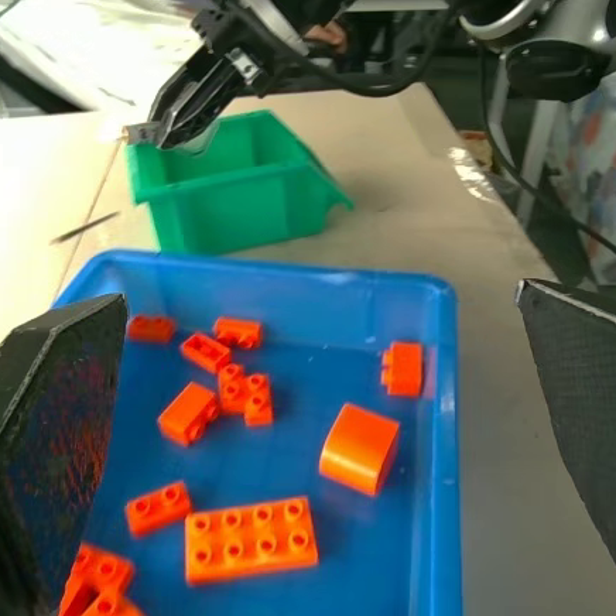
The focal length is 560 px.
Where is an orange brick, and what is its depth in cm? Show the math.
Pixel: (266, 537)
Opposite edges: (186, 551), (313, 529)
Size in the image = √((313 − 186)² + (551 − 529)²) = 129 px
Actual size ≈ 5.8 cm
Depth = focal length × actual size ÷ size in the image = 560 × 5.8 ÷ 129 = 25.2 cm
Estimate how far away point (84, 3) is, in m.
0.949
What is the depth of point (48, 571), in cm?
6.6
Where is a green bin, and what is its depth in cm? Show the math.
Pixel: (256, 188)
Opposite edges: (142, 203), (320, 165)
Size in the image = √((320 − 142)² + (203 − 165)²) = 182 px
Actual size ≈ 13.0 cm
Depth = focal length × actual size ÷ size in the image = 560 × 13.0 ÷ 182 = 40.0 cm
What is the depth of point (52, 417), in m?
0.067
